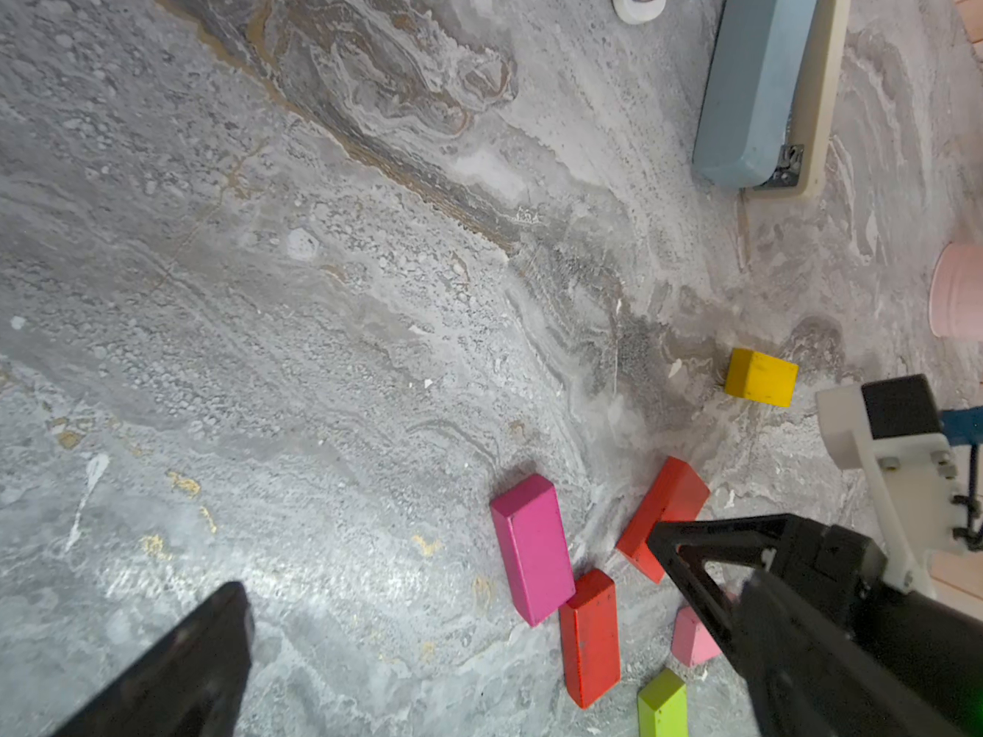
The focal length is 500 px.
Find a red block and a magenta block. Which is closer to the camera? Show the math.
Red block: pixel (589, 613), depth ≈ 24.9 cm
Magenta block: pixel (525, 509), depth ≈ 21.9 cm
Comparison: 21.9 < 24.9
Answer: magenta block
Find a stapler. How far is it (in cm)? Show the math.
Pixel: (770, 92)
Endpoints: (721, 17), (844, 38)
Apparent span = sqrt((844 - 721)^2 + (38 - 17)^2) = 125 px
Actual span ≈ 6.4 cm
Distance from the camera = focal length * actual span / apparent span = 500 * 6.4 / 125 = 25.6 cm
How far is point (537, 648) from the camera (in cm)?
25.3
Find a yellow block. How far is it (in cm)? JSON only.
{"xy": [760, 380], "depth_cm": 30.5}
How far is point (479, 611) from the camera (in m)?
0.230
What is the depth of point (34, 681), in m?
0.144
